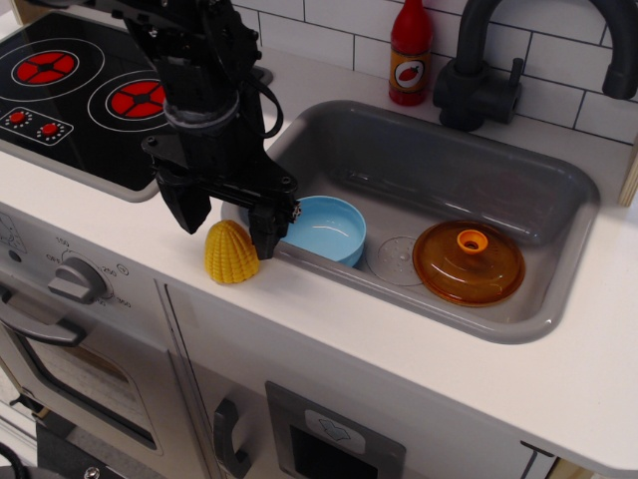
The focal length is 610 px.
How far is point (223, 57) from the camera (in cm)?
28.2
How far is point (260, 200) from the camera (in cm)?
35.0
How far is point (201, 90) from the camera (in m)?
0.294
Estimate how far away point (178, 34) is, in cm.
29.5
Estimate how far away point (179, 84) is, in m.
0.296
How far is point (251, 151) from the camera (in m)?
0.356
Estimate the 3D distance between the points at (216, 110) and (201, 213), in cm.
11.6
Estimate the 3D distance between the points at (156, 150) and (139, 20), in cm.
11.1
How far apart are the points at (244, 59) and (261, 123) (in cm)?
5.9
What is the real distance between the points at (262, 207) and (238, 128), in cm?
4.6
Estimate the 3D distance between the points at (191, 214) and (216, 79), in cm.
12.1
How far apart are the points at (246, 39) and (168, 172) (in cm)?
10.5
